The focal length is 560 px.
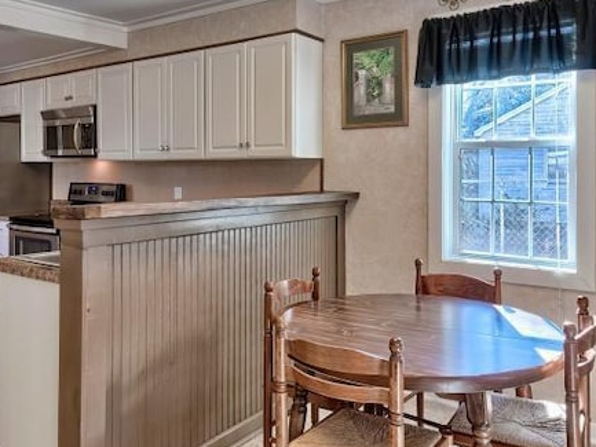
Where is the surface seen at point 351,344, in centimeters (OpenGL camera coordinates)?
(18, -41, -192)

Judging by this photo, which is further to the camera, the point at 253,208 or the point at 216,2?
the point at 216,2

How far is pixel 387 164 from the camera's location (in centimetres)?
348

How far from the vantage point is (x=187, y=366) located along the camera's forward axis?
2.56m

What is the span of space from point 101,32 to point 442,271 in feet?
10.2

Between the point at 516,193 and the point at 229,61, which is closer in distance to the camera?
the point at 516,193

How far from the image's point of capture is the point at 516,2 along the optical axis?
297cm

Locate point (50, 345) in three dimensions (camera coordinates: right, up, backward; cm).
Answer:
(-100, -49, -224)

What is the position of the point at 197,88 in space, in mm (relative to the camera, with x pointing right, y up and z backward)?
(-717, 963, -3924)

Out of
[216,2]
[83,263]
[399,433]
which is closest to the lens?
[399,433]

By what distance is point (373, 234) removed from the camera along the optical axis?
11.7 feet

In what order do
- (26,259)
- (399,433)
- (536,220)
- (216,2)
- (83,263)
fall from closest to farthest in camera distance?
(399,433) → (83,263) → (26,259) → (536,220) → (216,2)

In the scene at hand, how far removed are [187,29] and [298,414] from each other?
294 centimetres

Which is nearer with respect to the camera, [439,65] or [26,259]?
[26,259]

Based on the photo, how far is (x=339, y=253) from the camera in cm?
366

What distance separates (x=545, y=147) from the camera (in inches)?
118

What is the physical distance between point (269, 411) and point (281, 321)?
2.43ft

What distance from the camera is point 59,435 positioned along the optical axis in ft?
7.07

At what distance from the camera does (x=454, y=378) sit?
1616 mm

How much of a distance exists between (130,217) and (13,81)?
432 cm

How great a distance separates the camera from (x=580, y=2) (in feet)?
8.96

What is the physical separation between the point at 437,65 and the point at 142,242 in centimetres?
196

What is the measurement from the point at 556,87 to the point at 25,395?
117 inches
